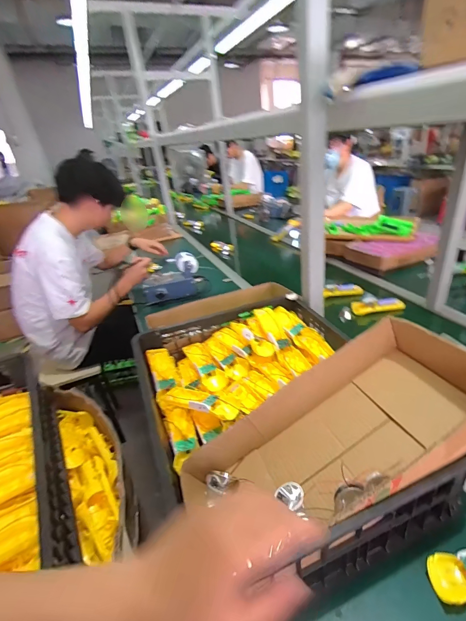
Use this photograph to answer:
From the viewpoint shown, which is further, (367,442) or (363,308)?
(363,308)

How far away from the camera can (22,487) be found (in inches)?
20.10

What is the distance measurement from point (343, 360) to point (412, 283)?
815 millimetres

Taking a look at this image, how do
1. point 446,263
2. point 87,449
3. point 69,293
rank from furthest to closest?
point 69,293
point 446,263
point 87,449

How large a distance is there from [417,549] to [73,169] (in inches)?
64.13

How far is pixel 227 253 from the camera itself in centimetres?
175.2

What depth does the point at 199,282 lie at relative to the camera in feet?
4.123

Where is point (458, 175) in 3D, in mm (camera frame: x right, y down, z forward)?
(562, -325, 817)

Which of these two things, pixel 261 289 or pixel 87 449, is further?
pixel 261 289

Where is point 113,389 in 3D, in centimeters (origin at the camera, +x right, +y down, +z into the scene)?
(-67.9, 48.1, 198.9)

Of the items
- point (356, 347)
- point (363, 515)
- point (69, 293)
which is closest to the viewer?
point (363, 515)

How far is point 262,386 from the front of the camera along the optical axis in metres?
0.627

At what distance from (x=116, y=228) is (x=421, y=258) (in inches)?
68.57

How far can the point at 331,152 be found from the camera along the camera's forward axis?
6.210 feet

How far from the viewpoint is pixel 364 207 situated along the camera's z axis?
203.2 centimetres

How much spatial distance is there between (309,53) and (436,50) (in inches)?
8.78

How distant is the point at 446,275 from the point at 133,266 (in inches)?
42.68

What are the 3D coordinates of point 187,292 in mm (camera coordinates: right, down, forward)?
(-152, -49, 1249)

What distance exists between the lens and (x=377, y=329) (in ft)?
1.729

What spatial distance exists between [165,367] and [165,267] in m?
1.055

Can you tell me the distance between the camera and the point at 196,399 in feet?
2.045

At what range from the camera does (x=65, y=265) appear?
1287mm

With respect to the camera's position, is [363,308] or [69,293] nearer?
[363,308]
